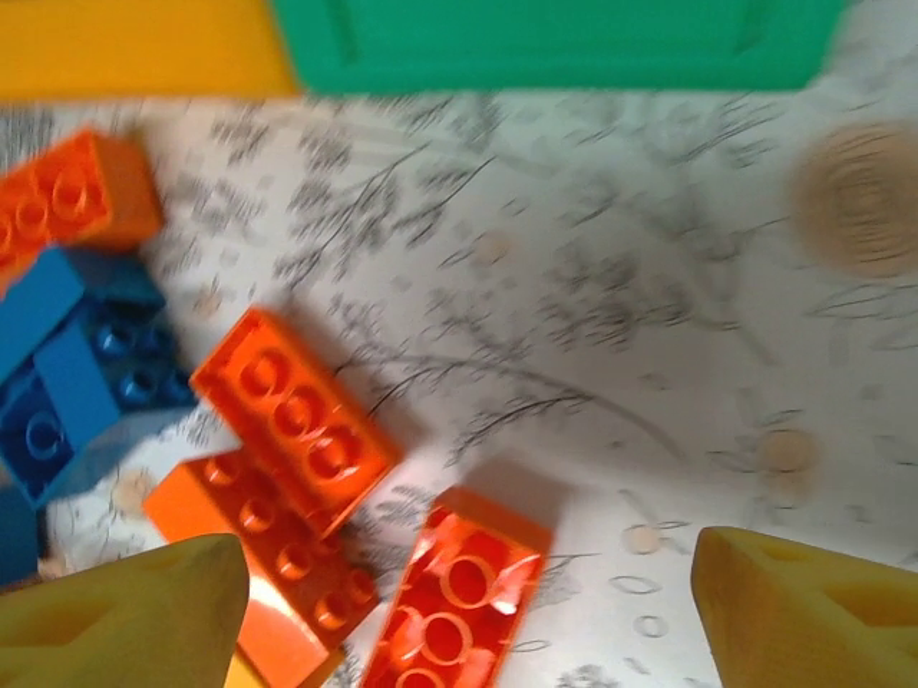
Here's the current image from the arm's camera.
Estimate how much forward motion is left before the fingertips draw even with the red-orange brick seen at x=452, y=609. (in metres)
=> 0.028
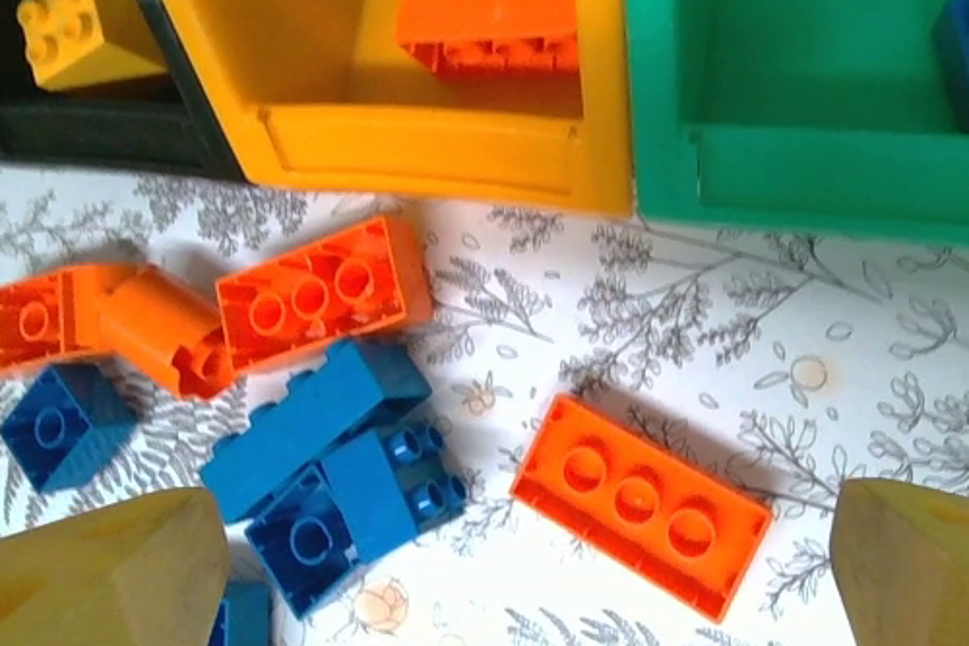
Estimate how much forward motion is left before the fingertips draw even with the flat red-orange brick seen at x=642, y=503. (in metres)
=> 0.084
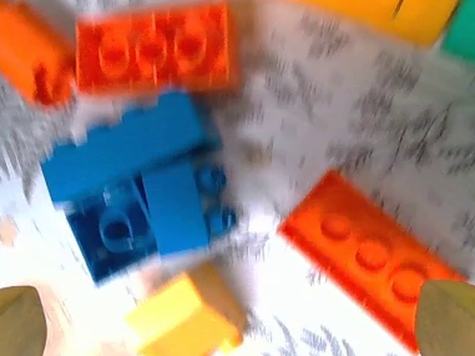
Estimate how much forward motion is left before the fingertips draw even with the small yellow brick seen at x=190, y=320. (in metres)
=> 0.054
